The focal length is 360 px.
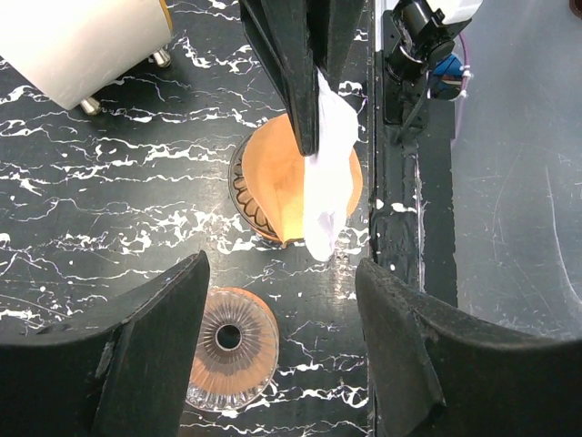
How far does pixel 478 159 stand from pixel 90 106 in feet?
1.93

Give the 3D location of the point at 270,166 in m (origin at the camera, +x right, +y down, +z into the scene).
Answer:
(-0.013, -0.050, 0.328)

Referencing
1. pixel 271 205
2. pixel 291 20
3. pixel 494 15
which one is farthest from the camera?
pixel 494 15

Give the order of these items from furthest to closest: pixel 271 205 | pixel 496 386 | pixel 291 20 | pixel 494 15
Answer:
pixel 494 15 → pixel 271 205 → pixel 291 20 → pixel 496 386

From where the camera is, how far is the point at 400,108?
55.0 cm

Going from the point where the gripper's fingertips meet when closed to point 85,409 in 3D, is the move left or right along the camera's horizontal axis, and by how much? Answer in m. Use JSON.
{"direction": "left", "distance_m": 0.034}

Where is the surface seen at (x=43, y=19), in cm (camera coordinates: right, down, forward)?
(-23.0, -19.2, 33.7)

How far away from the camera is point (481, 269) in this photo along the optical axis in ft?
1.72

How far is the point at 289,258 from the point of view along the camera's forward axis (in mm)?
505

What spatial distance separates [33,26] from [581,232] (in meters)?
0.76

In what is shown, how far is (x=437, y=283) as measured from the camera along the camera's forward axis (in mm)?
512

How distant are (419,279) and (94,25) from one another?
20.05 inches

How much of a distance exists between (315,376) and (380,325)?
40.9cm

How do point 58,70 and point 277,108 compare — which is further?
point 277,108

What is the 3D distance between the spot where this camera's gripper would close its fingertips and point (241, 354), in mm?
227

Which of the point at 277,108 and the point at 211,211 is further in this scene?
the point at 277,108

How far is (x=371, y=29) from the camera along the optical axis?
1.901 feet

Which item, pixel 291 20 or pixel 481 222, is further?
pixel 481 222

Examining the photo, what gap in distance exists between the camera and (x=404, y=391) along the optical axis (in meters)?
0.09

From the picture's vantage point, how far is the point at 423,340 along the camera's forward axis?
0.254 feet

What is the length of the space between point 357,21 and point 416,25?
365mm

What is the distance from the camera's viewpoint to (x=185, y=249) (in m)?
0.50

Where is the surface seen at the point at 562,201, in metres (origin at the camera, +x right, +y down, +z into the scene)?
(0.436, -0.030, 0.553)

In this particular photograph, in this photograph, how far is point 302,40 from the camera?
0.467ft

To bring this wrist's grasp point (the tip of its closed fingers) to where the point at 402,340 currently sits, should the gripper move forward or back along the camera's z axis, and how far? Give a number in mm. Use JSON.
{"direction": "back", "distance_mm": 60}

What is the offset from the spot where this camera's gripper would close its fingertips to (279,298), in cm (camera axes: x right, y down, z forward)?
(-0.5, 8.8, 34.4)

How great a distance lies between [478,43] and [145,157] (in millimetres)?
572
